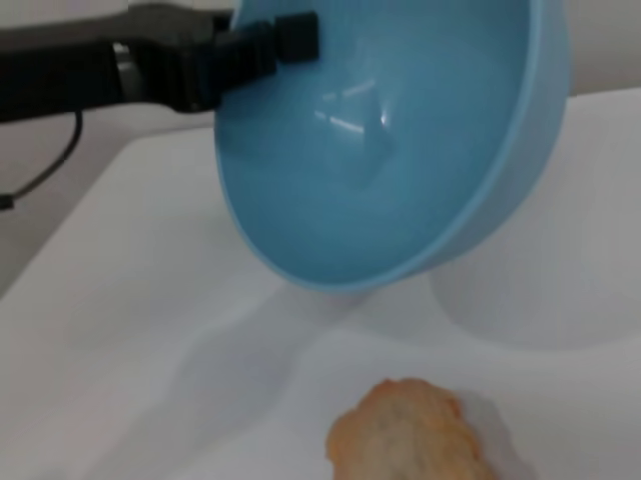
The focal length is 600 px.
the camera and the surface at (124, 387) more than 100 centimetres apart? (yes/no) No
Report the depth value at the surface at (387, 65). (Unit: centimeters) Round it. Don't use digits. Twenty-nine centimetres
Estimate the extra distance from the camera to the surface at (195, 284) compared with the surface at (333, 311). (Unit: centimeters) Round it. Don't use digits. Ten centimetres
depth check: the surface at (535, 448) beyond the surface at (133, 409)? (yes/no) No
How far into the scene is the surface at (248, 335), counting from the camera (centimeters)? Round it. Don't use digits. Thirty-eight centimetres
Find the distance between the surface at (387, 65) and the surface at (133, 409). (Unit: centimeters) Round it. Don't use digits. Twenty-seven centimetres
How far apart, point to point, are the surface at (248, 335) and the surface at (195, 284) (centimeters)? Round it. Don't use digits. Nine centimetres
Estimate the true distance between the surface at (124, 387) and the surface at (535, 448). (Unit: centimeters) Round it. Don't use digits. Twenty-nine centimetres
